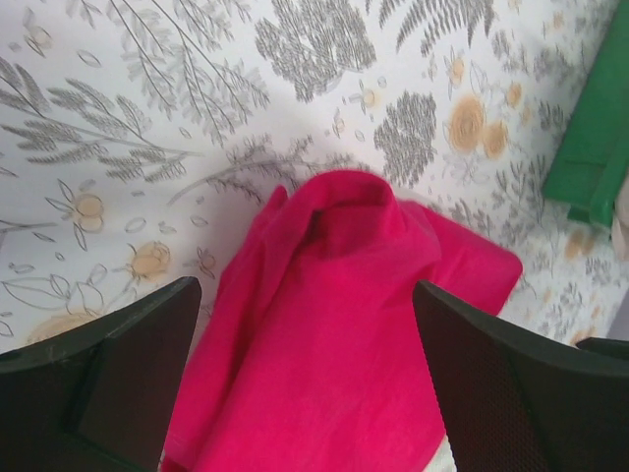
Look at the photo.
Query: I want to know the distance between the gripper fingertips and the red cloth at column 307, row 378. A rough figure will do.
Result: 9 centimeters, roughly.
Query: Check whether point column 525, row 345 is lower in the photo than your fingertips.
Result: Yes.
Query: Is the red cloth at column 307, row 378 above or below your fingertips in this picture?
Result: The red cloth at column 307, row 378 appears below the fingertips in the picture.
